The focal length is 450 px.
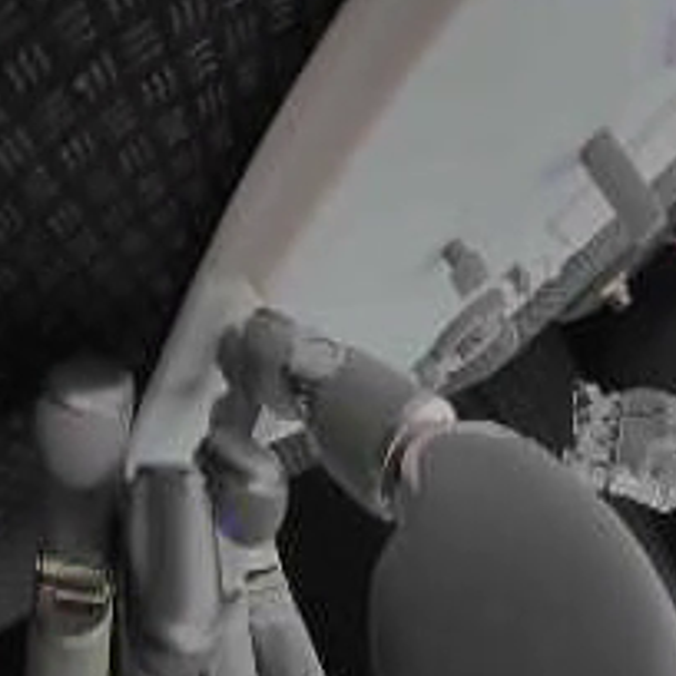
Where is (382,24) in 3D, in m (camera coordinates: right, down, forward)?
(0.008, -0.047, 0.078)

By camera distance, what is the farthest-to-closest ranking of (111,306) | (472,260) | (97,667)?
(472,260) > (111,306) > (97,667)

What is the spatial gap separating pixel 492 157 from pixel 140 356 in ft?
0.355

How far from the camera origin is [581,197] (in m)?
0.241

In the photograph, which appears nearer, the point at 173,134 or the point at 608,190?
the point at 173,134

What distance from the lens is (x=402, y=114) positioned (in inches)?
3.37

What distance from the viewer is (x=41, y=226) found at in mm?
75

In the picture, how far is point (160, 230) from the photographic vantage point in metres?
0.097

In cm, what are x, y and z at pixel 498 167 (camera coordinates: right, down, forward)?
(4.7, -4.2, 12.8)

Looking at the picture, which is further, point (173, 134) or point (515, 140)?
point (515, 140)

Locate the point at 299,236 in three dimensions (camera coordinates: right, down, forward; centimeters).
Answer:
(-0.8, -1.7, 9.5)

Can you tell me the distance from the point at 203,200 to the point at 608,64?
0.124 meters

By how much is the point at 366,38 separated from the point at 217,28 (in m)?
0.027

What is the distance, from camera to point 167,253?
104mm

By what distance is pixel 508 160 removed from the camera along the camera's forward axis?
0.419ft

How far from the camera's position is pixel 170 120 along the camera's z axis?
8.0 centimetres

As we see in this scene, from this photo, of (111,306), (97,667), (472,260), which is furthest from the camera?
(472,260)

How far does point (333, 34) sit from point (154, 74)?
0.034 meters

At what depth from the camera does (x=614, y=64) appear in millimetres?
123

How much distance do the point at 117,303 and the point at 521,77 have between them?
0.105 metres

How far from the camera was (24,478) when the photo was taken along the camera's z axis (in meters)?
0.117

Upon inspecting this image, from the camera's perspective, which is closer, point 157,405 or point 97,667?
point 97,667

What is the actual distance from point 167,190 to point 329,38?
41mm
